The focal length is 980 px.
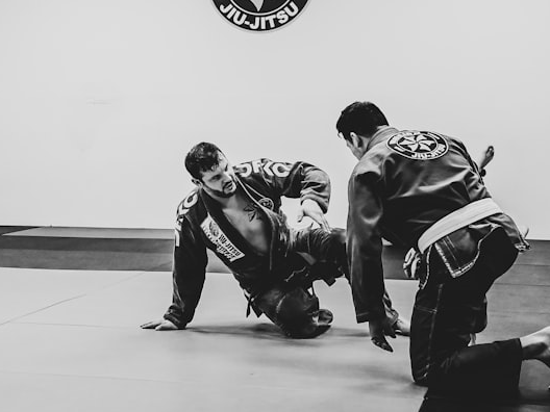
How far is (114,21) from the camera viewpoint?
10847mm

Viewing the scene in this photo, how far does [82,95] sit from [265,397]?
7619 millimetres

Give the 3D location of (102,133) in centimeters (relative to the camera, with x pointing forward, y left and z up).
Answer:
(1094, 193, 81)

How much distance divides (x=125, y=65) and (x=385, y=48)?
287 cm

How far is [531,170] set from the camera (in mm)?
10041

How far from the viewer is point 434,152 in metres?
4.17

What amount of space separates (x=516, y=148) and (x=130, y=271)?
14.5ft

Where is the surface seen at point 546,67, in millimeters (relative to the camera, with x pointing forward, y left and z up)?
(9995, -2705, 1385)

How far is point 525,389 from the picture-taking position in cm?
409

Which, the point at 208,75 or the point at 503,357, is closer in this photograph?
the point at 503,357

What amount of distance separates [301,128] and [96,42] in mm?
2529

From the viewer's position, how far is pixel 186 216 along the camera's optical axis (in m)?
5.20

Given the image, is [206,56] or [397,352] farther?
[206,56]

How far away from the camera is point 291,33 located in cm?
1045

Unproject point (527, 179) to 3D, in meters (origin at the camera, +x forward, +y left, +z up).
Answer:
(10.05, -2.54, 0.26)

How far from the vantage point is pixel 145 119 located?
1082cm

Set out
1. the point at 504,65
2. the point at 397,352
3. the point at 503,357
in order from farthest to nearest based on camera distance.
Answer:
1. the point at 504,65
2. the point at 397,352
3. the point at 503,357

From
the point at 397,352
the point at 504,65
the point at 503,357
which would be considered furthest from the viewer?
the point at 504,65

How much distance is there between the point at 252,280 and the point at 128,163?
232 inches

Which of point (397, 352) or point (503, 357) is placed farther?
point (397, 352)

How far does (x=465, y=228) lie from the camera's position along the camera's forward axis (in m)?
4.06

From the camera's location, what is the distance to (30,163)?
11133 millimetres

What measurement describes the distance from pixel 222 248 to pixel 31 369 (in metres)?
1.24
